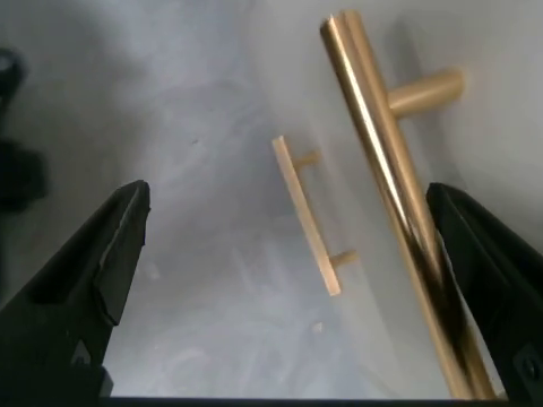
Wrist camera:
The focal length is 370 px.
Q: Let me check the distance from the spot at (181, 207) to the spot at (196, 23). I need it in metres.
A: Straight-line distance, the spot at (181, 207) to the spot at (196, 23): 0.266 m.
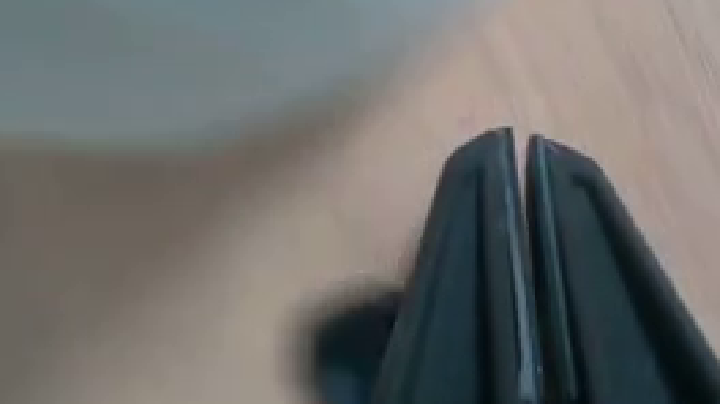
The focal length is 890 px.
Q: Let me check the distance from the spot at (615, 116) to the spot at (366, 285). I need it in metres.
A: Straight-line distance, the spot at (615, 116) to the spot at (366, 285): 0.047 m.
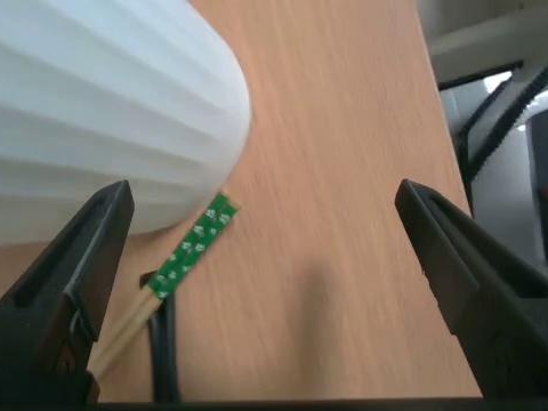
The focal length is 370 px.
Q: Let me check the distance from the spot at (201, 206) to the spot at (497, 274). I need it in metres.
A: Straight-line distance, the spot at (201, 206) to the spot at (497, 274): 0.157 m.
